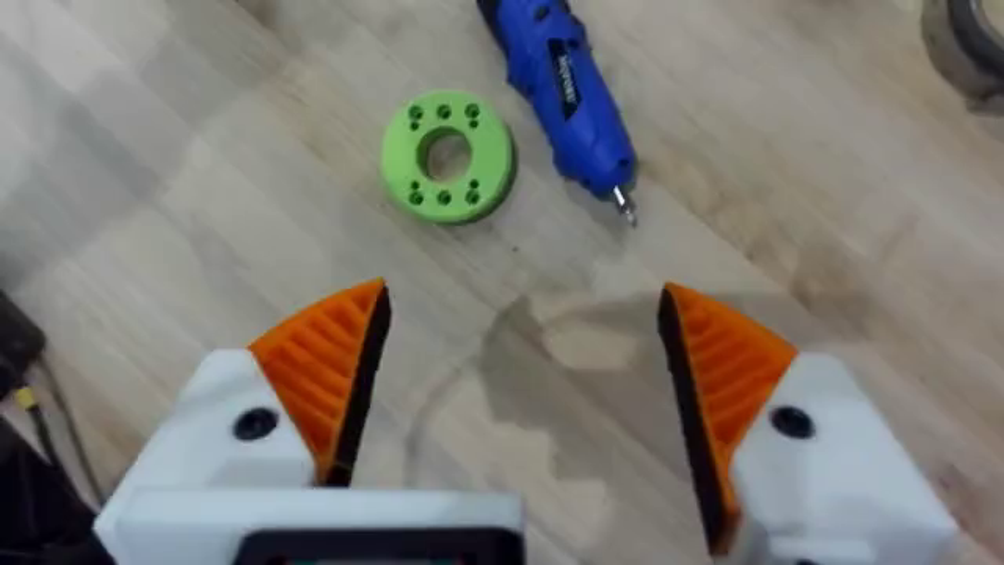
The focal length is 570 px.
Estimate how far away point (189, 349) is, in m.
0.419
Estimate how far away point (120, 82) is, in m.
0.431
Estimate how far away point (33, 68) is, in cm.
44.1
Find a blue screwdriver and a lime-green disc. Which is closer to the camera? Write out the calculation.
Blue screwdriver: pixel (538, 30), depth ≈ 34.9 cm
Lime-green disc: pixel (444, 112), depth ≈ 38.4 cm
Comparison: 34.9 < 38.4
Closer to the camera: blue screwdriver
